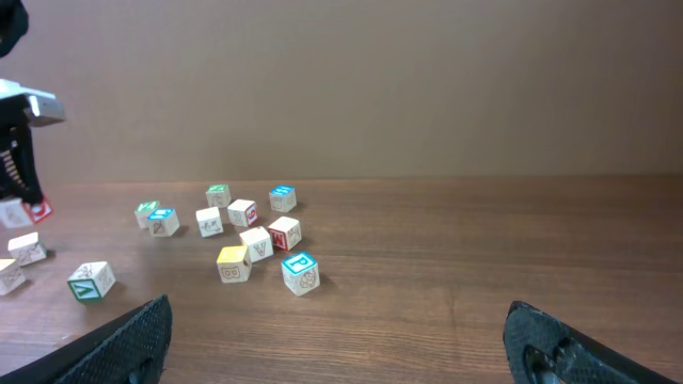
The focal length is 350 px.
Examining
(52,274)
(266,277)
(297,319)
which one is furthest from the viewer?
(52,274)

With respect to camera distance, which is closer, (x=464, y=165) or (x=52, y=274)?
(x=52, y=274)

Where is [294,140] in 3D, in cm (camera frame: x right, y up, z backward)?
(-7.9, 9.1, -62.1)

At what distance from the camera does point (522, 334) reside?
0.282 ft

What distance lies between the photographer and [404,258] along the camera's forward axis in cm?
41.6

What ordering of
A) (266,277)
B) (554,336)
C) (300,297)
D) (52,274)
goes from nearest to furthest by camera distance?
1. (554,336)
2. (300,297)
3. (266,277)
4. (52,274)

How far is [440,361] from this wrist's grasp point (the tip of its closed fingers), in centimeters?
23.7

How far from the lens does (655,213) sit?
0.465 metres

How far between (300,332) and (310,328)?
0.033ft

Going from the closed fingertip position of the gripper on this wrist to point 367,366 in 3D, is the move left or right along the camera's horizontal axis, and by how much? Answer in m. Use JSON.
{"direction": "right", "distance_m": 0.025}

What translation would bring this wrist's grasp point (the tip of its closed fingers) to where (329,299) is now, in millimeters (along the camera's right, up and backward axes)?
(-9, -78, -268)

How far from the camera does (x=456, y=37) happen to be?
0.517 metres

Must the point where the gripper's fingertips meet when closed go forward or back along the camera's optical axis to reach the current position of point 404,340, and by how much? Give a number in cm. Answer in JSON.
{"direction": "forward", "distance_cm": 21.4}

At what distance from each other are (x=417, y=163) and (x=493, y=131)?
13.4cm

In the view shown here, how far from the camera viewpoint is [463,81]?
1.785 feet

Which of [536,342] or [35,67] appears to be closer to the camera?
[536,342]

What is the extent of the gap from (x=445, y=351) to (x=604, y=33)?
50.6 cm

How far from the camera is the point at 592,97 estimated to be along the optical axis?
1.744ft

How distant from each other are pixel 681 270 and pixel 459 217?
0.773 feet

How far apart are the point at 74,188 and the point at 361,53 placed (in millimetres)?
624

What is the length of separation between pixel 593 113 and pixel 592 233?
0.727ft

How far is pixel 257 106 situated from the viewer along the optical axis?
0.601 m

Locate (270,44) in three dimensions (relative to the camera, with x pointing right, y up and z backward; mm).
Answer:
(-108, 235, -552)

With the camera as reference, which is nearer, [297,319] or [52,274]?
[297,319]

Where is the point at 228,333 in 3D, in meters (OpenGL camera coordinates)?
(-0.105, -0.136, -0.330)

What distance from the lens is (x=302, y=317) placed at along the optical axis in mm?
342

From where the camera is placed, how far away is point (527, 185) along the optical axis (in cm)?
56.5
